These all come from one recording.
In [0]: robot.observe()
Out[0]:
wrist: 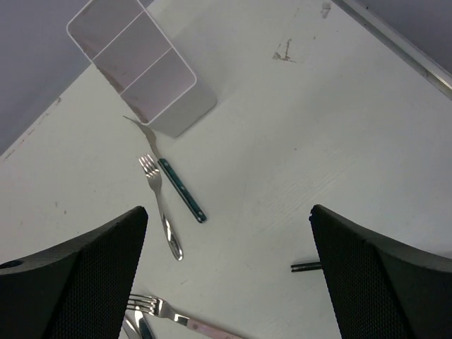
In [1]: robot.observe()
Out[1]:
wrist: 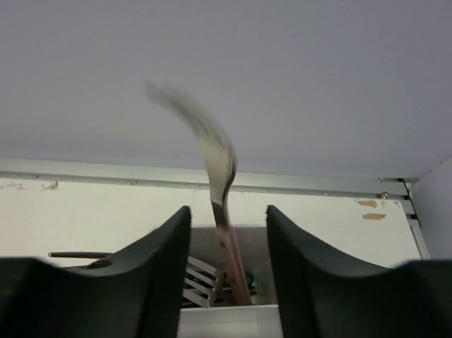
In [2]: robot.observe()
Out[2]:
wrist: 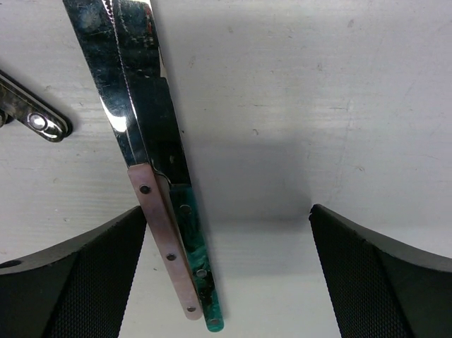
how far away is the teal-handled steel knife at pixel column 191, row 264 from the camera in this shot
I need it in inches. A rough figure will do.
About 6 inches from the camera.
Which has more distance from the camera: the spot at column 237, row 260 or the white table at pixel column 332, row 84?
The spot at column 237, row 260 lies farther out.
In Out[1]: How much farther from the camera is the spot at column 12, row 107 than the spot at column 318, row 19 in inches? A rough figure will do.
3 inches, approximately.
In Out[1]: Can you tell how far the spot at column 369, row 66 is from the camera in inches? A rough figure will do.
I'd say 10 inches.
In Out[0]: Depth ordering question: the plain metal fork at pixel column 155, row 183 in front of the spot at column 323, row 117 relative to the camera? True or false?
False
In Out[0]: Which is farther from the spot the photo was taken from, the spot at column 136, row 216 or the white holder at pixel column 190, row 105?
The white holder at pixel column 190, row 105 sits farther back.
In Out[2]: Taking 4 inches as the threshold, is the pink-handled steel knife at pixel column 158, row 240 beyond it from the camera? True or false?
True
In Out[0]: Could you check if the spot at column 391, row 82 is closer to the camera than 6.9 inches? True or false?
False
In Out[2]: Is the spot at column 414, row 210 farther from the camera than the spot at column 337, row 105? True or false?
True
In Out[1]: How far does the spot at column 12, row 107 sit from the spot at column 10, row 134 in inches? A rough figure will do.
Roughly 2 inches.
